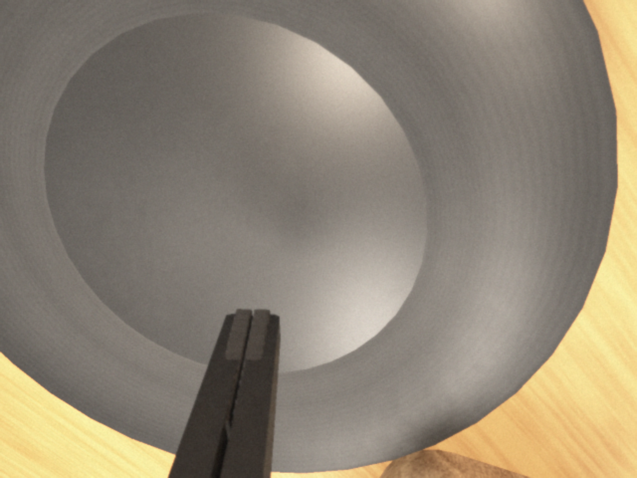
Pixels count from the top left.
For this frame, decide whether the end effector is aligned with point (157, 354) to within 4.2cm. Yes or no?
no
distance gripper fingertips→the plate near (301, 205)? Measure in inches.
Something like 1.7in.
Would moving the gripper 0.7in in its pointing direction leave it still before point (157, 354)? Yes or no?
yes
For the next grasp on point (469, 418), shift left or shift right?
From what I can see, right.
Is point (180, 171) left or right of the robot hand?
Left for point (180, 171).
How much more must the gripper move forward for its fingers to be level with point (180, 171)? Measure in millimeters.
Point (180, 171): 40mm.
